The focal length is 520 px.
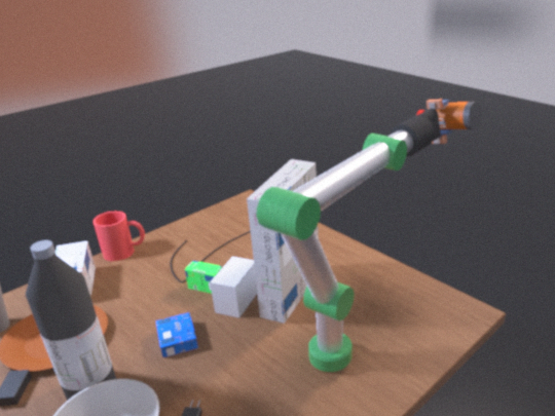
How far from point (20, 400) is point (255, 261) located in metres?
0.483

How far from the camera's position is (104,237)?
1349 mm

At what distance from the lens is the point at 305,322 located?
111.6 centimetres

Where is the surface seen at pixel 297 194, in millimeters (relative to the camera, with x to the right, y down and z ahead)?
(30, -19, 753)

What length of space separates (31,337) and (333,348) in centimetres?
63.0

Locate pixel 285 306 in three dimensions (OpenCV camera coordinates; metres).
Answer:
(0.018, 0.208, 1.106)

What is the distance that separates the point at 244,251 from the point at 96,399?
537 millimetres

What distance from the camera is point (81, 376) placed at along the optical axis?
37.16 inches

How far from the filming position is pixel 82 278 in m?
0.908

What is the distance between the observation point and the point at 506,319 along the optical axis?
7.185ft

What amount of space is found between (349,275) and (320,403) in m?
0.384

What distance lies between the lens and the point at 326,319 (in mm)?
943

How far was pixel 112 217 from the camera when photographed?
1401mm

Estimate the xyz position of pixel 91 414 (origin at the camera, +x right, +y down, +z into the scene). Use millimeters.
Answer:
(-311, 351, 931)

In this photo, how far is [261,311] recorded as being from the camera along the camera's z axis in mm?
1132

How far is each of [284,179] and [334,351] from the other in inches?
13.94

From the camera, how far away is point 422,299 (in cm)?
114.6
